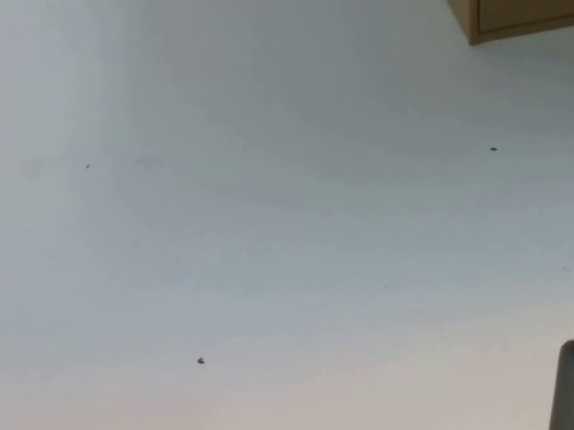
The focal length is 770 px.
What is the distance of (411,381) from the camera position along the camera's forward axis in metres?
0.27

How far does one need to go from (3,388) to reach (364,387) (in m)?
0.14

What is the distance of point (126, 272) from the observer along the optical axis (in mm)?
337

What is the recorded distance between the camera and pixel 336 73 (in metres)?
0.42

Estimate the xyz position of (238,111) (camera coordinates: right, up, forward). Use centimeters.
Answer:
(-2.5, 5.5, 41.3)

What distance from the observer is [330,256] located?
0.32 m

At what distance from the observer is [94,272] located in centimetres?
34.1

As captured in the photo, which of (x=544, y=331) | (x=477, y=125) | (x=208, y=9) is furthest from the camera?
(x=208, y=9)

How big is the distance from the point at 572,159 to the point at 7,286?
252 millimetres

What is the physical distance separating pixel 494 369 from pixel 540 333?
0.02 m

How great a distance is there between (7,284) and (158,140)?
10.7cm

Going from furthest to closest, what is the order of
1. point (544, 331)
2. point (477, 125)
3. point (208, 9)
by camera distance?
1. point (208, 9)
2. point (477, 125)
3. point (544, 331)

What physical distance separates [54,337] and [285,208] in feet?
0.36

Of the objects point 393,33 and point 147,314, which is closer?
point 147,314

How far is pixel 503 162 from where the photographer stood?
0.34 metres

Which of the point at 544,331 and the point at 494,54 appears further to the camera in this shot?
the point at 494,54

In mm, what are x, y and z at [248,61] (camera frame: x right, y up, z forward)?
(-22, 88, 450)

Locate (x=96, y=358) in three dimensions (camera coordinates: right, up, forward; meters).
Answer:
(-0.074, -0.056, 0.304)

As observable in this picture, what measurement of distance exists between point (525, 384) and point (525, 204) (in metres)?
0.09

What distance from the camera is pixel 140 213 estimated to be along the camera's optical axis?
0.37 meters

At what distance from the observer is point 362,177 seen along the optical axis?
353mm

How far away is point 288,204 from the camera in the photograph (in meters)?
0.35

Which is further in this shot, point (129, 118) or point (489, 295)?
point (129, 118)
